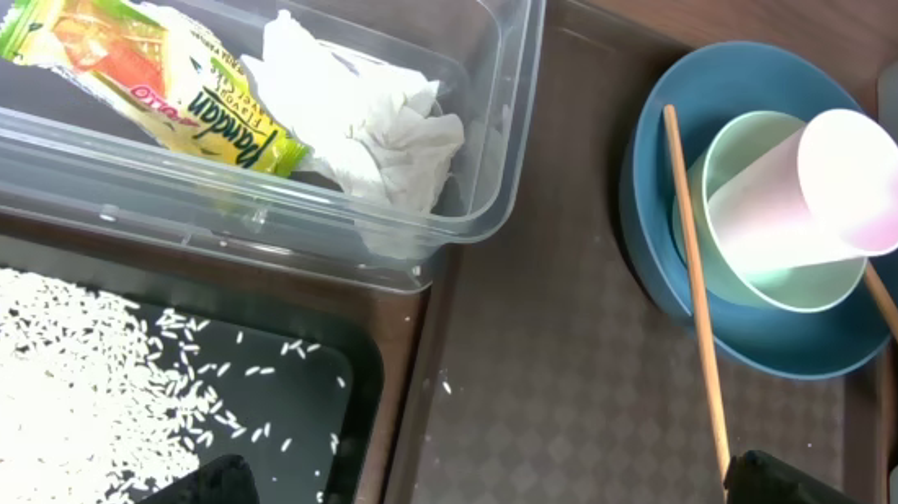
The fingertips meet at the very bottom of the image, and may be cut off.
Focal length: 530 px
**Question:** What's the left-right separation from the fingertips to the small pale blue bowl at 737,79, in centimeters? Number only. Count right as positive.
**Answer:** 15.7

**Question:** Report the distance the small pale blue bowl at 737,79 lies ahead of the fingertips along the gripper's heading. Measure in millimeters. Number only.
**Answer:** 290

